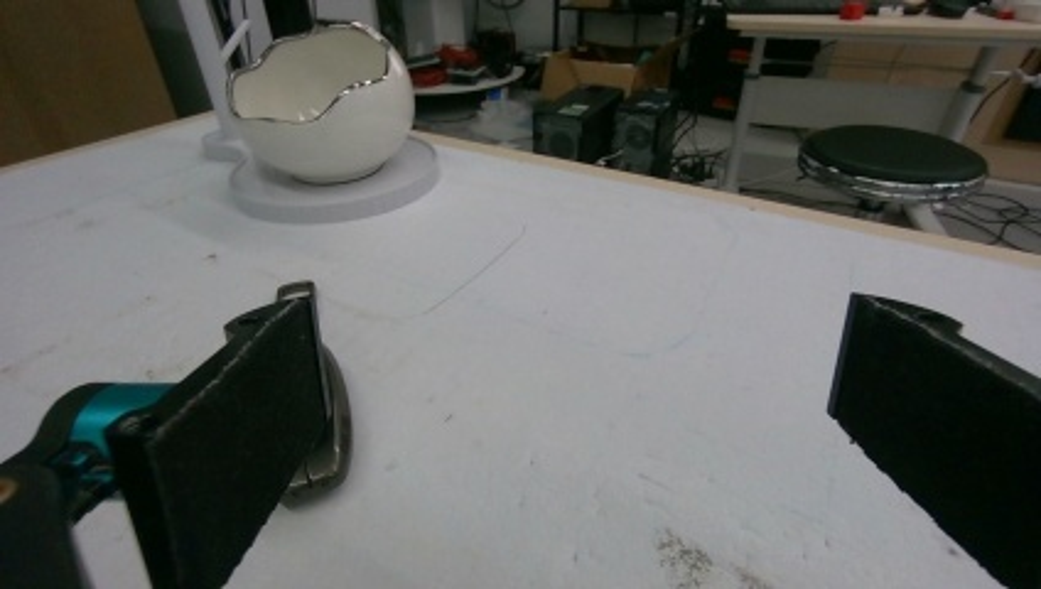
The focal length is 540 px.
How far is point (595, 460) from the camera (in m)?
0.211
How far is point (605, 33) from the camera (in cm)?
301.2
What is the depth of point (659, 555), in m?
0.178
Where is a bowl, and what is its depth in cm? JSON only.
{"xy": [330, 136], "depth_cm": 36.8}
